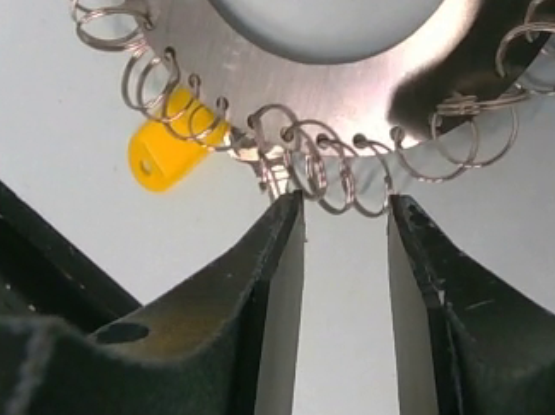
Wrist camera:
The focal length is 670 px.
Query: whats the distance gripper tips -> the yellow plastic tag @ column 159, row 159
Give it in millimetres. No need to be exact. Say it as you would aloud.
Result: ninety-seven millimetres
